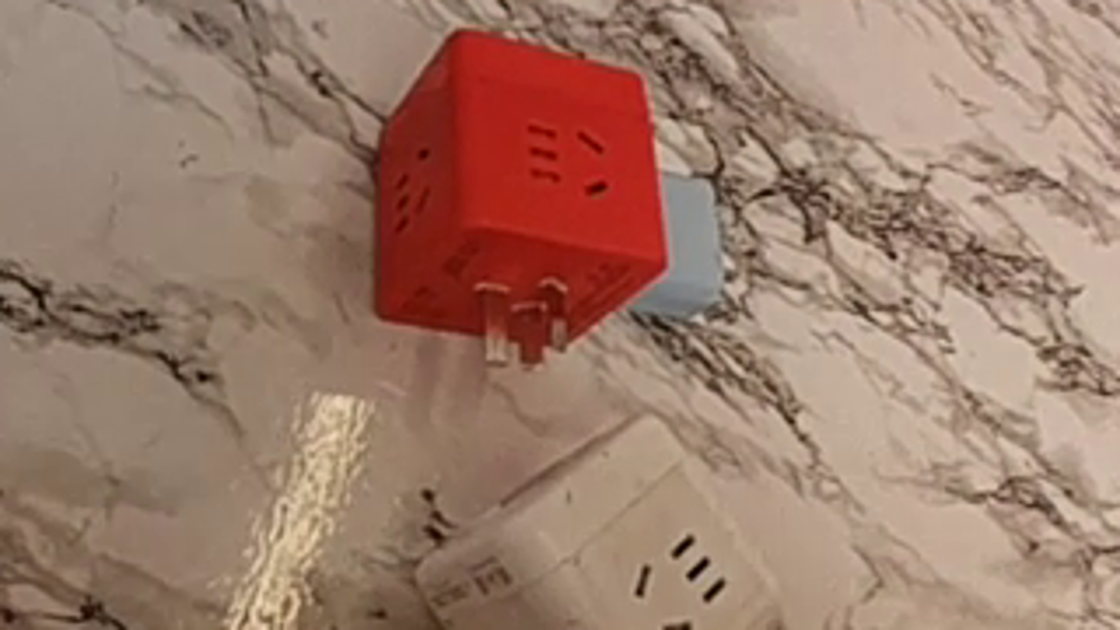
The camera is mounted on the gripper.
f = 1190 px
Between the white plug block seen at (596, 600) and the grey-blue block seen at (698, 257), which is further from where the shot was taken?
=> the grey-blue block
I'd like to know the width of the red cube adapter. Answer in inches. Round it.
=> 3 inches
